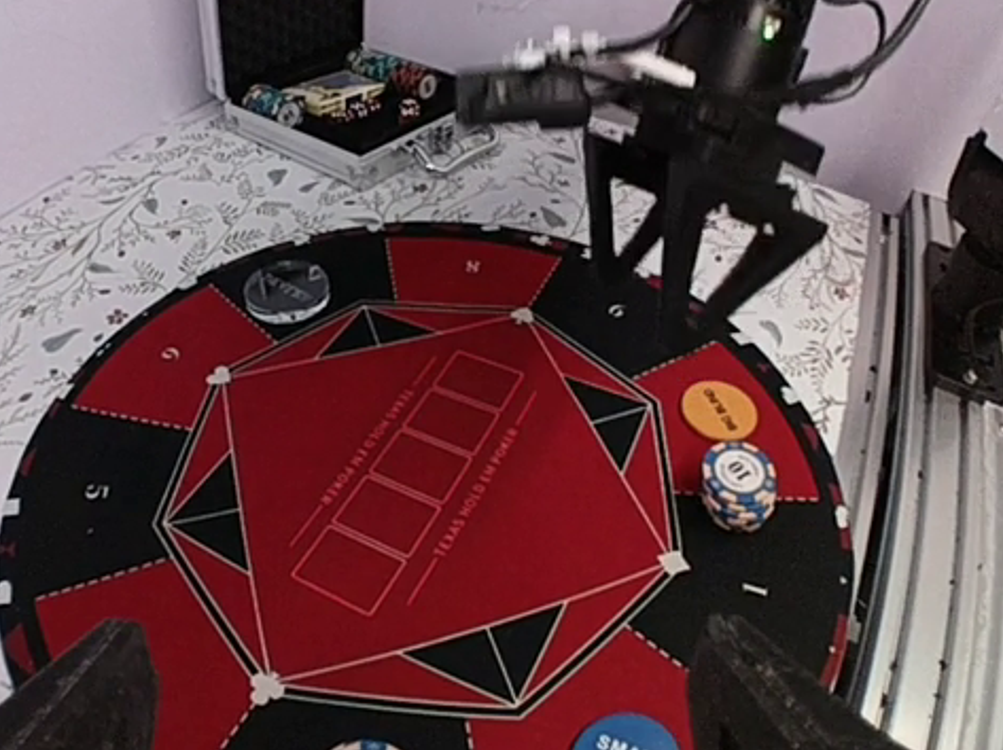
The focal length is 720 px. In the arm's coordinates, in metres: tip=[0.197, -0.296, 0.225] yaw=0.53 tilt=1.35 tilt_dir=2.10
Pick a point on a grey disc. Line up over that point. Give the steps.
Grey disc: pixel (291, 289)
Going straight down, the gripper lands: below the image
Gap right in the image ≈ -0.089 m
Gap up in the image ≈ 0.357 m
Image right, in the arm's axes = (cos(yaw), sin(yaw)) = (cos(0.53), sin(0.53)) = (0.863, 0.506)
Image up, in the arm's axes = (-sin(yaw), cos(yaw)) = (-0.506, 0.863)
Move = gap right * image right + gap up * image up = -0.089 * (0.863, 0.506) + 0.357 * (-0.506, 0.863) = (-0.257, 0.263) m
Goal = tip + move = (0.197, -0.296) + (-0.257, 0.263) = (-0.060, -0.033) m
Distance to move = sqrt((-0.257)^2 + 0.263^2) = 0.368 m
Lined up before moving (within 0.02 m)? 0.368 >= 0.02, so no
